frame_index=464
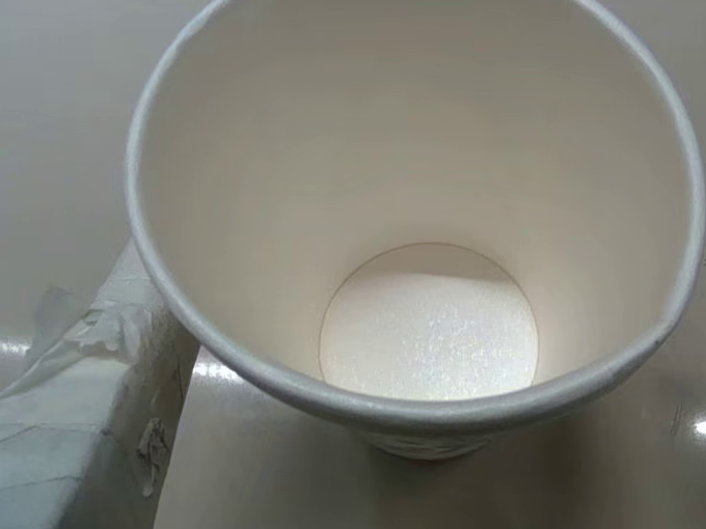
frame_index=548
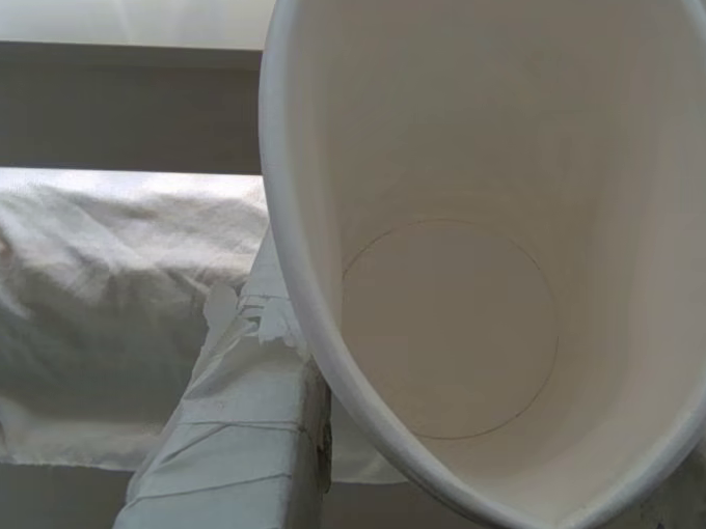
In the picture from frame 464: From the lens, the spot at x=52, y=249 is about 202 millimeters away.
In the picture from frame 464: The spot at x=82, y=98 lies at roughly 227 millimeters from the camera.
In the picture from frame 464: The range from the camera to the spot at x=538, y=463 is 153 millimeters.
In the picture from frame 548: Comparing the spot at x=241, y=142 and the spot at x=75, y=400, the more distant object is the spot at x=75, y=400.
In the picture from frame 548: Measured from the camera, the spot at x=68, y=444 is 823 millimeters away.
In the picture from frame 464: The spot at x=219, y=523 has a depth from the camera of 160 millimeters.
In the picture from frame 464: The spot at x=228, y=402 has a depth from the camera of 172 millimeters.
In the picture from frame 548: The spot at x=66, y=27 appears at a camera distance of 489 millimeters.
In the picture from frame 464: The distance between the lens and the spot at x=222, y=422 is 170 millimeters.
